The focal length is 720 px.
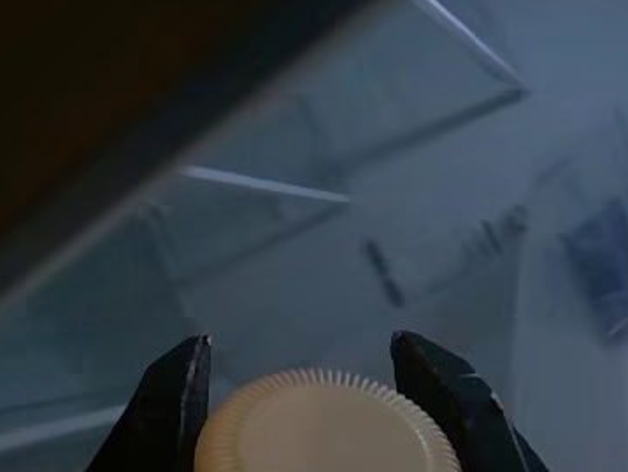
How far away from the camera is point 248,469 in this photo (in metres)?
0.070

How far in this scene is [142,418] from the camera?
3.11 inches

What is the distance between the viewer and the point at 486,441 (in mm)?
79

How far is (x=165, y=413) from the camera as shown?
0.263 ft

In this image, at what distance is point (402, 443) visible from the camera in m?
0.075

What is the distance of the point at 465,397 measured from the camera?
0.281ft

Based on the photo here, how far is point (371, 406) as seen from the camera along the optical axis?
0.079 meters
